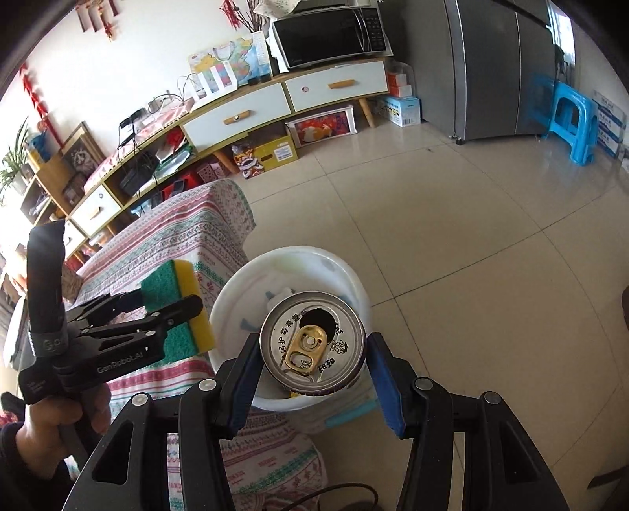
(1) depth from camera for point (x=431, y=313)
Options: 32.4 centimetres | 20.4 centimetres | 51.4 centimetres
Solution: 51.4 centimetres
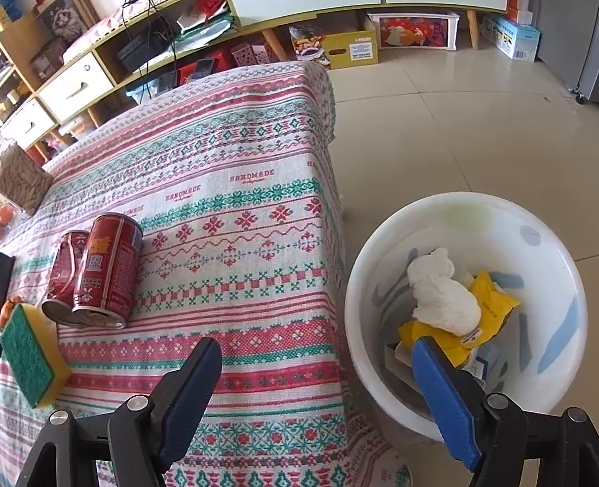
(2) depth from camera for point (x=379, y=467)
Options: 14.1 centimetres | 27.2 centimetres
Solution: 27.2 centimetres
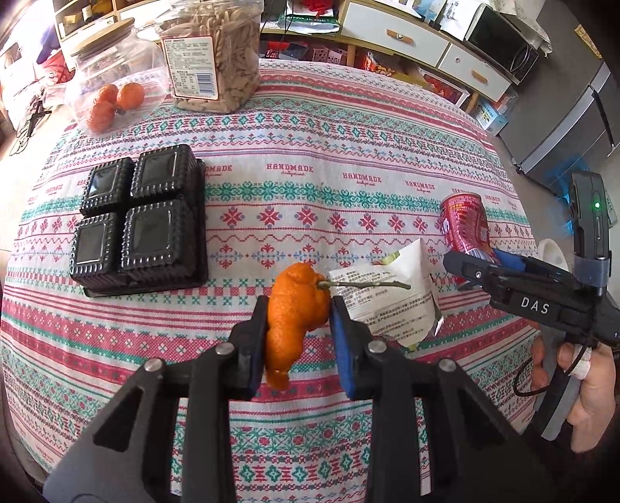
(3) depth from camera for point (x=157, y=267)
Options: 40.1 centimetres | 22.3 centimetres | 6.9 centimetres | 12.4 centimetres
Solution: 12.4 centimetres
